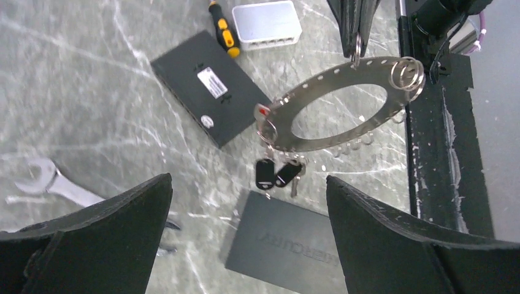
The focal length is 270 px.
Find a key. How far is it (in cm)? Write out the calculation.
Position in the image: (289, 171)
Endpoints: (276, 185), (299, 162)
Size in pixels = sqrt((299 - 276)^2 + (185 - 162)^2) = 33 px
Actual size: about 4.8 cm
Distance from the camera = focal length * actual size / size in pixels = 270 * 4.8 / 33 = 39.3 cm
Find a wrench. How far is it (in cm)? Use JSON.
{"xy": [51, 183], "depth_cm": 33.5}
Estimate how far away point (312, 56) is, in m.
0.44
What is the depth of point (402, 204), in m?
0.39
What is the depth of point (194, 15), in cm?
43.7
